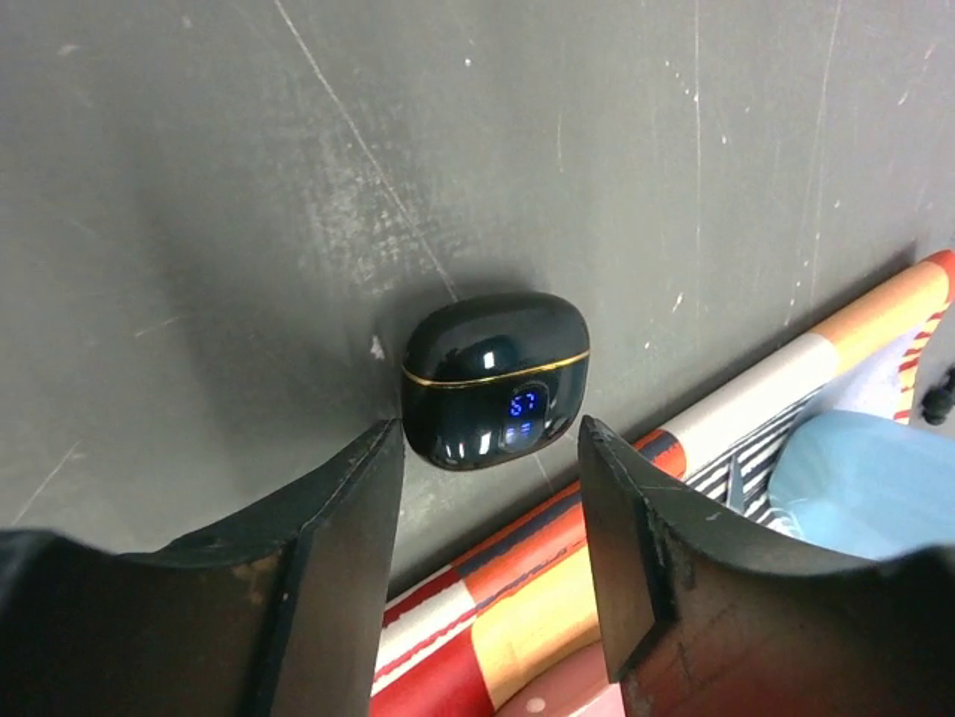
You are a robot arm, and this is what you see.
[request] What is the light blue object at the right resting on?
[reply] It is resting on a colorful striped and patterned fabric.
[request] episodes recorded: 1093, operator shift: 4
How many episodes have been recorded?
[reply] 1093 episodes have been recorded.
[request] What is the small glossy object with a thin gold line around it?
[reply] An earbud charging case
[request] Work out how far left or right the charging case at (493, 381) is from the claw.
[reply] Right 1 mm.
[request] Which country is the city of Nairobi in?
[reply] Nairobi is in Kenya.
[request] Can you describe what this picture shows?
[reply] A gripper's two dark fingers are positioned around a glossy black earbud case on a scratched gray surface, with a colorful patterned cloth and a light blue object at the lower right.
